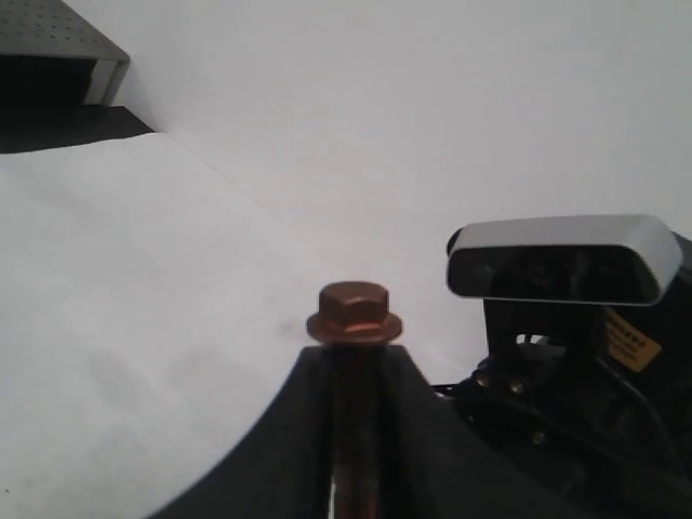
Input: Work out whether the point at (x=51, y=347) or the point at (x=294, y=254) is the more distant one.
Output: point at (x=294, y=254)
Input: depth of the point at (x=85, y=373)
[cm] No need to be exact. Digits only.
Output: 41
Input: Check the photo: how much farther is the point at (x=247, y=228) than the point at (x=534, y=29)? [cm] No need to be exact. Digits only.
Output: 16
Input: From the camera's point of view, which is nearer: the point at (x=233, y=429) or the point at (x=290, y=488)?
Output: point at (x=290, y=488)
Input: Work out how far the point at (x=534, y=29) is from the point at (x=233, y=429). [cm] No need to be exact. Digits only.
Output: 48
